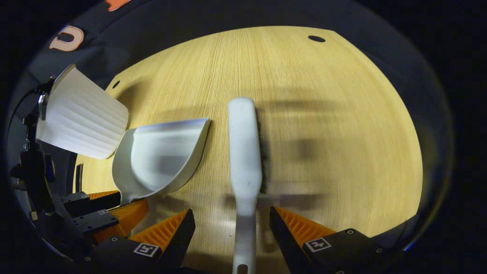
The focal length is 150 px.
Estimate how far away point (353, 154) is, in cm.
15.3
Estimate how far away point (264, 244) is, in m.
0.157
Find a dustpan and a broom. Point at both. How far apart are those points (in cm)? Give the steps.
Dustpan: at (159, 159), depth ≈ 24.9 cm
Broom: at (244, 163), depth ≈ 15.9 cm
Difference across the image ≈ 13.9 cm
Depth difference = 24.9 − 15.9 = 9.0 cm
Distance = √(difference across the image² + depth difference²) = √(13.9² + 9.0²) = 16.6 cm
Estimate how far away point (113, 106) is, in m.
0.278
